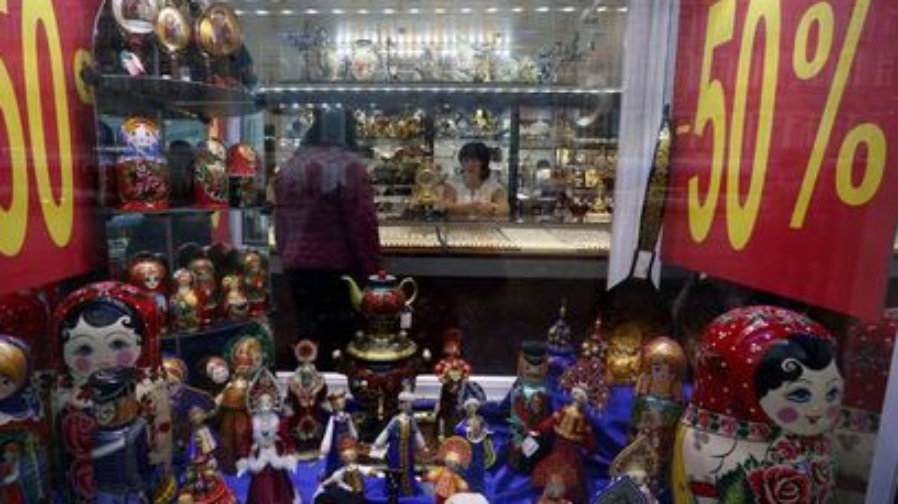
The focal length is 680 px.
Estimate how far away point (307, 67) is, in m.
1.307
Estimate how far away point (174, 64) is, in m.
1.125
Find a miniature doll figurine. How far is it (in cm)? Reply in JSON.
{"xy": [5, 445], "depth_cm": 83.8}
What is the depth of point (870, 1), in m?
0.794
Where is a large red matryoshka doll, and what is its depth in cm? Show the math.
Pixel: (93, 351)
Opposite edges: (91, 502), (106, 282)
Size in the image = √((106 - 91)² + (502 - 282)²) = 221 px
Actual size ≈ 28.7 cm
Distance from the camera = focal length · actual size / size in the image = 680 · 28.7 / 221 = 88.3 cm
